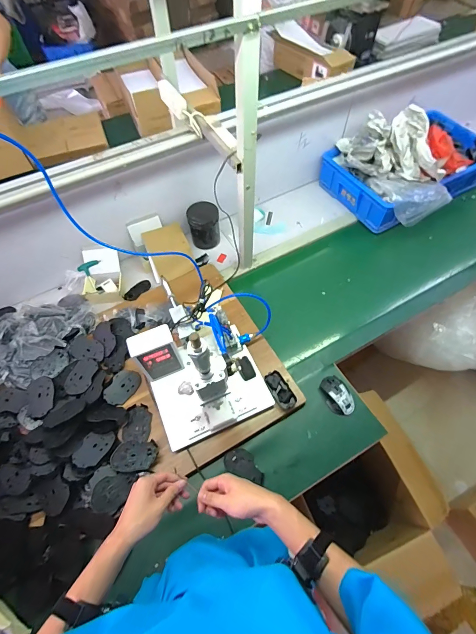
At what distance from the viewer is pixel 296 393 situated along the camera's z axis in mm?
894

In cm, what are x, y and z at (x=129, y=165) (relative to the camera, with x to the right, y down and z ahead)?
(-33.0, -46.0, 95.3)

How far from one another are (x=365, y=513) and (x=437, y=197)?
47.93 inches

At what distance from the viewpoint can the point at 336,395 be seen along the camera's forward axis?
0.903 meters

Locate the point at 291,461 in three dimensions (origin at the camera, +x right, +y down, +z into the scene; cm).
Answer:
(14.6, 39.4, 86.0)

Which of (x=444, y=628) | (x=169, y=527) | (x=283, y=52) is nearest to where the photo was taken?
(x=169, y=527)

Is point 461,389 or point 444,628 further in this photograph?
point 461,389

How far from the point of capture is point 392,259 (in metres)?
1.192

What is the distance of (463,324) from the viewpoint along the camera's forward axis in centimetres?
122.2

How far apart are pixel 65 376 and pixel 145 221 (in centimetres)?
58.8

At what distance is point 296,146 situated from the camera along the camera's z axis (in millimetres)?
1228

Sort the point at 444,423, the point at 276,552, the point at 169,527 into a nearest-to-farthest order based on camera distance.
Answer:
the point at 276,552
the point at 169,527
the point at 444,423

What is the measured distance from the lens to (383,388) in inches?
68.80

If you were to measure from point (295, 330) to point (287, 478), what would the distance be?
0.504 metres

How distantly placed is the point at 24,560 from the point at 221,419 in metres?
0.557

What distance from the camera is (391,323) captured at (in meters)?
1.051

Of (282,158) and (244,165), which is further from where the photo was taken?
(282,158)

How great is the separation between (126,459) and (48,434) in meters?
0.215

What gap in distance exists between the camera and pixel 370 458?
4.116 ft

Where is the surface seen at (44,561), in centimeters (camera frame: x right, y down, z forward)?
(-44.7, 56.6, 72.7)

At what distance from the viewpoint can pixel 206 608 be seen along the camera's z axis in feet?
1.296

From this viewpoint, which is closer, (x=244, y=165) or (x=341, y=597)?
(x=341, y=597)

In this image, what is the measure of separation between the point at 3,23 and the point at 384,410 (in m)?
2.141
